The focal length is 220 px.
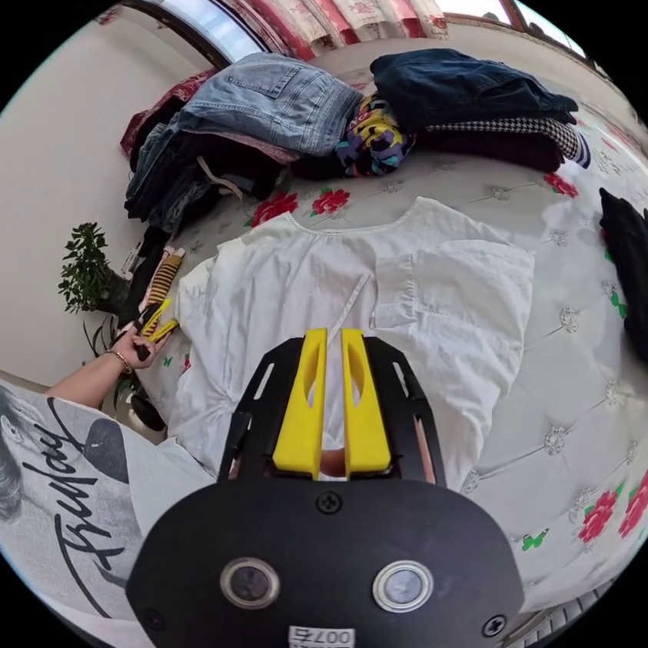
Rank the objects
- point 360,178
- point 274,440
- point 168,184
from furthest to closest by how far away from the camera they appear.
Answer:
point 168,184 → point 360,178 → point 274,440

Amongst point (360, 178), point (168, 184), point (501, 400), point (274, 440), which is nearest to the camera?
point (274, 440)

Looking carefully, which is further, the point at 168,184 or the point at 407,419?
the point at 168,184

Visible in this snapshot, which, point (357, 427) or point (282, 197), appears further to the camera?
point (282, 197)

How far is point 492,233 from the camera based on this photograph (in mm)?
248

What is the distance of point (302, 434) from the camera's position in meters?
0.065

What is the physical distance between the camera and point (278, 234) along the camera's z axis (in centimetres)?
44.0

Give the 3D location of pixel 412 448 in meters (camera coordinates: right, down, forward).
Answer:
(0.028, 0.039, 0.058)

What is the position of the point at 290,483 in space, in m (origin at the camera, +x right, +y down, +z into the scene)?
(-0.009, 0.041, 0.046)

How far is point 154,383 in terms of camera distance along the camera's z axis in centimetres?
47.6

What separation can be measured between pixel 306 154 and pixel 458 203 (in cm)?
34.0

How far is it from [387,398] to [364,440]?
0.064 feet

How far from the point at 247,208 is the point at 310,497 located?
0.685m

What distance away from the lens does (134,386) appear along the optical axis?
1.093 metres

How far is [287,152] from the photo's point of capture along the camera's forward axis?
0.412m

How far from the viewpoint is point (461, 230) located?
0.270m

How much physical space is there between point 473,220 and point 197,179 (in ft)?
2.608

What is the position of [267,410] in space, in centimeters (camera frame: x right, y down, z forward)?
(-2.0, 3.1, 7.3)

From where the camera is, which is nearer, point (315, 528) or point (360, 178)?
point (315, 528)

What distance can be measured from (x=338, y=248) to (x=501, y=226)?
27.0 centimetres

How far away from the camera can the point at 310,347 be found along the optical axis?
10.4 centimetres

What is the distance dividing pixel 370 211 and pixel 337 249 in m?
0.101

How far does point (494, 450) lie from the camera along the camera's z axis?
16.5 cm
